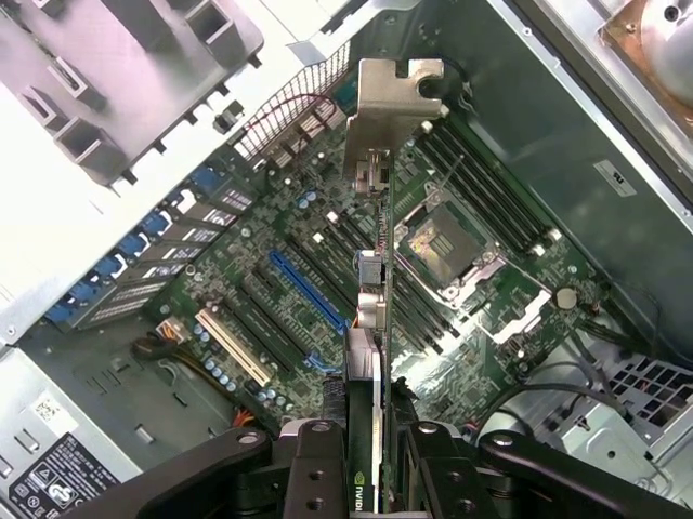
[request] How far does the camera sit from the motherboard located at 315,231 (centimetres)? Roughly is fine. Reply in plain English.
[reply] The range from the camera to the motherboard located at 315,231 is 38 centimetres.
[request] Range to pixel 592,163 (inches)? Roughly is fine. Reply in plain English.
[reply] The z-distance from the camera to pixel 592,163 is 11 inches.
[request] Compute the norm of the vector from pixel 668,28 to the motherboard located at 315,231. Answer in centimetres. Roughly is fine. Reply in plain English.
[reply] A string stretched from pixel 668,28 to the motherboard located at 315,231 would measure 38 centimetres.
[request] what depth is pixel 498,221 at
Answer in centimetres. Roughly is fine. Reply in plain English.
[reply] Measured from the camera, pixel 498,221 is 38 centimetres away.
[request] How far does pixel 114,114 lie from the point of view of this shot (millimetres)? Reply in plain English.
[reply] Pixel 114,114 appears at a camera distance of 389 millimetres.
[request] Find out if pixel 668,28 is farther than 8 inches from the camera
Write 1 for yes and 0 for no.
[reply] 1
